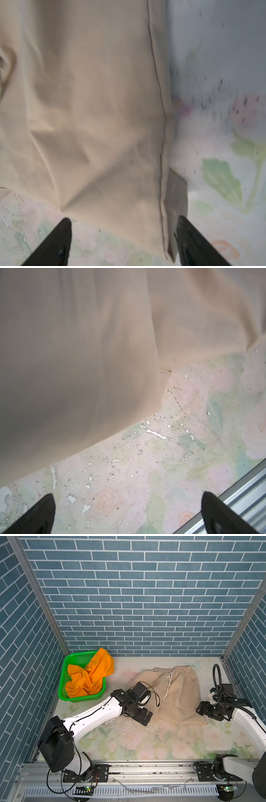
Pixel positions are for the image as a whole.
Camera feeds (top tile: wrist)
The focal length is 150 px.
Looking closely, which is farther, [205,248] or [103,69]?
[103,69]

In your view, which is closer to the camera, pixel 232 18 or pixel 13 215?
pixel 232 18

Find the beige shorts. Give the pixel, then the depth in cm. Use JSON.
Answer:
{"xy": [77, 103], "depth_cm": 15.3}

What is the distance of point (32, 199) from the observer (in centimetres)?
22.1

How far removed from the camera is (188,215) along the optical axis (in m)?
0.175

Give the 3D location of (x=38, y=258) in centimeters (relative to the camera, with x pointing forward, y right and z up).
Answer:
(5.6, -3.9, -4.8)

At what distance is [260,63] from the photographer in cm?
14.7

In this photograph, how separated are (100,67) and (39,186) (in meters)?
0.158

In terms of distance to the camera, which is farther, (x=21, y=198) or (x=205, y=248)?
(x=21, y=198)

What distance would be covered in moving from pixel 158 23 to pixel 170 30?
1.4cm

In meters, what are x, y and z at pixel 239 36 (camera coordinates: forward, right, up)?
(0.148, 0.095, 0.082)

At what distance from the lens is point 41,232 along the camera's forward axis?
22.6cm

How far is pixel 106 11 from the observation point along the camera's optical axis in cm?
15.4

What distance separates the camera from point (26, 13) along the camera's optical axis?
0.443ft

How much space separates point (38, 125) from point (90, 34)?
105 mm

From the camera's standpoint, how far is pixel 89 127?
15.4 cm

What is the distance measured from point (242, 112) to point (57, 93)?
18.4cm

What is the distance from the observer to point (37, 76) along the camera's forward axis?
144mm
